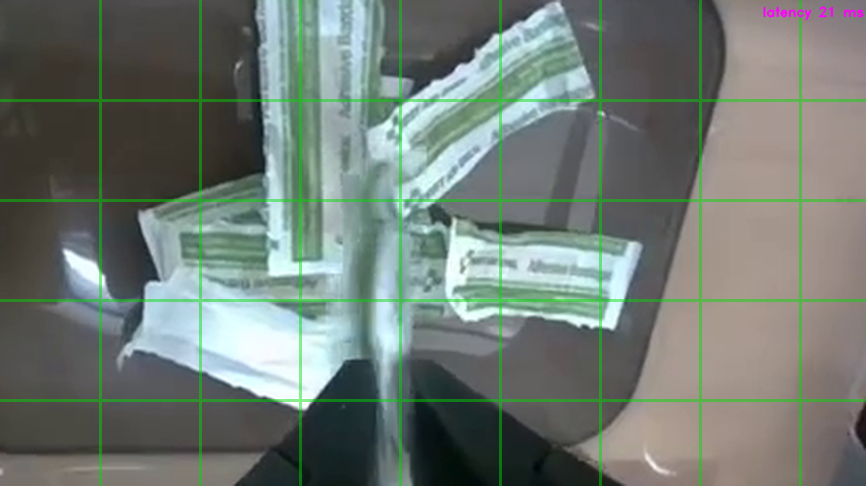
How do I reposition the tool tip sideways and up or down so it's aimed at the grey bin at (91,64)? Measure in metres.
left: 0.058 and up: 0.049

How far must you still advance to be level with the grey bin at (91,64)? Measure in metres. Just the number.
0.040

